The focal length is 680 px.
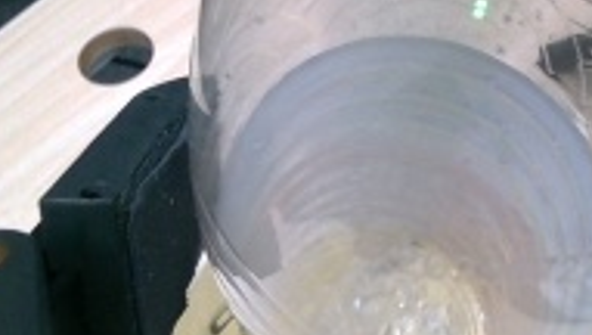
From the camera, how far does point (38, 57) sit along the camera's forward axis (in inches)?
18.27

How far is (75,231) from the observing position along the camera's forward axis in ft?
0.245

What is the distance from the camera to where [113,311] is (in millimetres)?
78

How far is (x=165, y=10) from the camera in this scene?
0.477m

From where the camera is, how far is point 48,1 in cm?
49.0

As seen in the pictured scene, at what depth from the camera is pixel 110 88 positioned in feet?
1.457

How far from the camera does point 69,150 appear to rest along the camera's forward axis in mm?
422

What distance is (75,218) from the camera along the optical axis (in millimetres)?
74

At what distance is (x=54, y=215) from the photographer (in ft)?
0.244
